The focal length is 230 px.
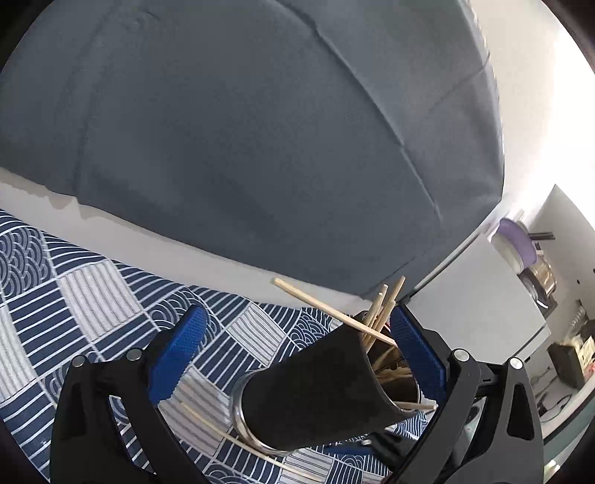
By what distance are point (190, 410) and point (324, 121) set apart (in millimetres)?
330

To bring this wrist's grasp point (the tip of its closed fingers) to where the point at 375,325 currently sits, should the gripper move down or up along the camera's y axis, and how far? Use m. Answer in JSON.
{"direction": "down", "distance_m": 0.026}

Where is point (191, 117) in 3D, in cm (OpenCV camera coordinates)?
(-10.2, -12.2, 18.3)

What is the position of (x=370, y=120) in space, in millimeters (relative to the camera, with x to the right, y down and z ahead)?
(92, -152, 246)

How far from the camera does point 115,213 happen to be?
0.217 m

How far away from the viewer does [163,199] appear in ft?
0.769

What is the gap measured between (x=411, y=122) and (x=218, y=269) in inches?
13.90

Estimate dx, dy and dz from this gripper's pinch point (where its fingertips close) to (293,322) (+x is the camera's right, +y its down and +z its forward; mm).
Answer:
(-4, 98, 239)

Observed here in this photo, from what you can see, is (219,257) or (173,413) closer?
(173,413)

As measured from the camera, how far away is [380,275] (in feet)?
1.850

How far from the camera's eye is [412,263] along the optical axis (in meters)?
0.590

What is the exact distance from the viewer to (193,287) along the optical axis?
271 mm

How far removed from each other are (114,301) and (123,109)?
19.0 centimetres

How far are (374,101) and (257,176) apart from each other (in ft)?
0.559

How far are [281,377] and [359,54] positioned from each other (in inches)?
12.80

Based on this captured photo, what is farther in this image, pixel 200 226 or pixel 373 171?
pixel 373 171

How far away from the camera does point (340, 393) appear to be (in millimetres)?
125

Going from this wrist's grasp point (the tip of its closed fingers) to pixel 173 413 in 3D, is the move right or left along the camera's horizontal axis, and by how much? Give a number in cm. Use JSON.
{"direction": "left", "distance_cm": 11.0}

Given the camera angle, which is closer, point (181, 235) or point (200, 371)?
point (200, 371)

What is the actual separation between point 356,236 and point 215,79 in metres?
0.334

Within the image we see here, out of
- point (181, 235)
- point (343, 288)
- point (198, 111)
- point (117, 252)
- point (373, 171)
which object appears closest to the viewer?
point (198, 111)

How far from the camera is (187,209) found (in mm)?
256

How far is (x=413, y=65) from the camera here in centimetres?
19.7

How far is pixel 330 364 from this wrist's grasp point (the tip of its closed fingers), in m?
0.056

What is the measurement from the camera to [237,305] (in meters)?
0.308

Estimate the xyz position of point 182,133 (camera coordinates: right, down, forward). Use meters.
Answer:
(-0.113, -0.109, 0.191)

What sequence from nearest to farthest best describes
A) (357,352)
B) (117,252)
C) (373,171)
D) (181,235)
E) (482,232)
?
(357,352), (117,252), (181,235), (373,171), (482,232)
